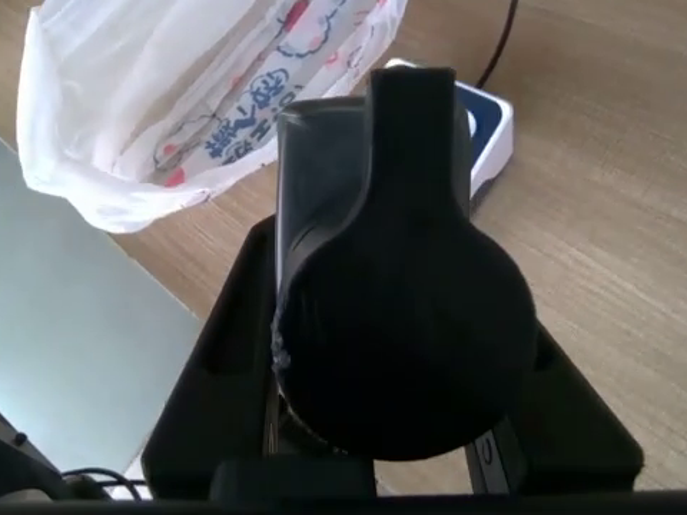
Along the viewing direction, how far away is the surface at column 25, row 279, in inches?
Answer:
54.8 in
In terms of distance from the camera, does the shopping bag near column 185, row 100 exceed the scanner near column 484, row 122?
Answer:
yes
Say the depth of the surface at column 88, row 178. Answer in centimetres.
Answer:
34.5 cm
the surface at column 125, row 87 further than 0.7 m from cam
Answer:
no
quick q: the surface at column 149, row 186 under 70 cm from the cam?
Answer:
yes
